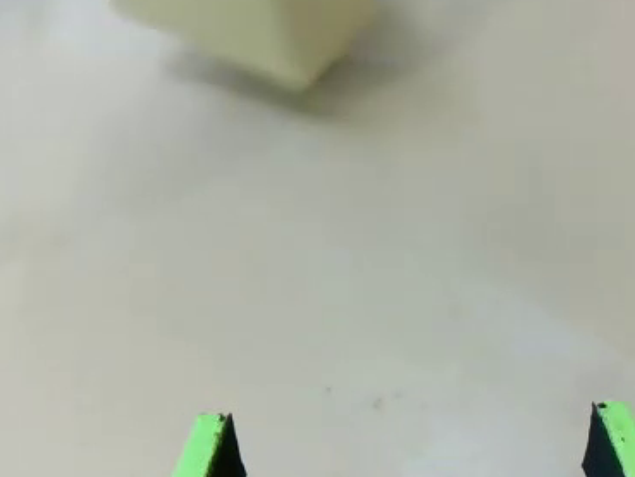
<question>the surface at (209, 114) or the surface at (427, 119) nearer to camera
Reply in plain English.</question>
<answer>It's the surface at (427, 119).</answer>
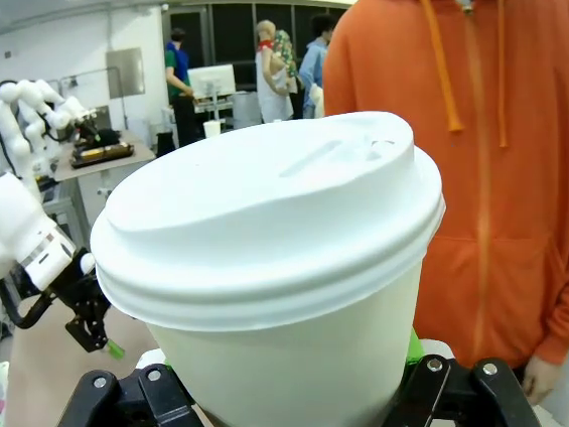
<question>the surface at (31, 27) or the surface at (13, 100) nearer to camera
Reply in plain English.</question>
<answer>It's the surface at (13, 100).</answer>
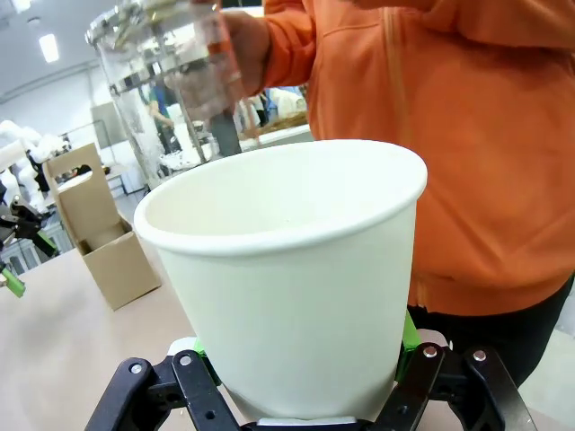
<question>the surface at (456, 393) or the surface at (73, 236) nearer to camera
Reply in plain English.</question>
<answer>It's the surface at (456, 393).</answer>
